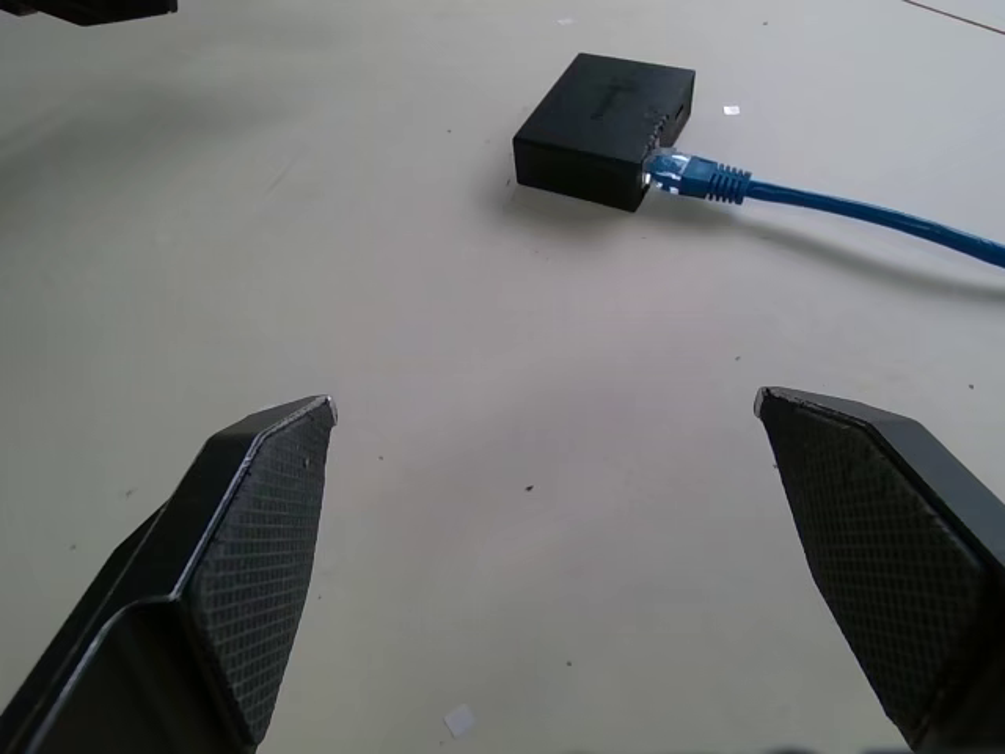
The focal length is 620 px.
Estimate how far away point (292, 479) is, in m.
0.081
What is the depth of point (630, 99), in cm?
21.2
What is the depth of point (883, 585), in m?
0.071
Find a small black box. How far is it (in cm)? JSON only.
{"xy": [613, 109], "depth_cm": 21.1}
